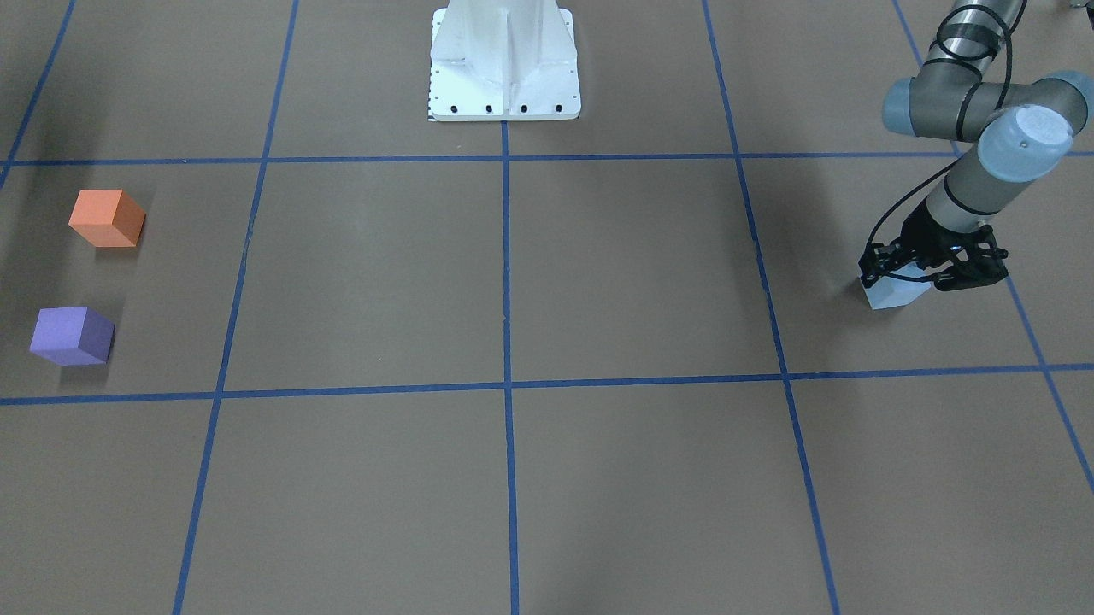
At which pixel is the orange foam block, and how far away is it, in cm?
(106, 218), 84.4 cm
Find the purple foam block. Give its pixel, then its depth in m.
(69, 336), 0.772 m
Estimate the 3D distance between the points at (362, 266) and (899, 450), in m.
0.817
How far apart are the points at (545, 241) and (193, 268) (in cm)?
53.2
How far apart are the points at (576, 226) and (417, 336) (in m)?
0.308
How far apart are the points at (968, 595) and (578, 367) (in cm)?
57.5
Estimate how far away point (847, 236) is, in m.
0.966
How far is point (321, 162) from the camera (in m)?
0.974
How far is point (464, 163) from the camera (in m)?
0.987
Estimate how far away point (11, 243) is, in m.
0.884
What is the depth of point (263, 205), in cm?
93.2
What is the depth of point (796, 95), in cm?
108.5
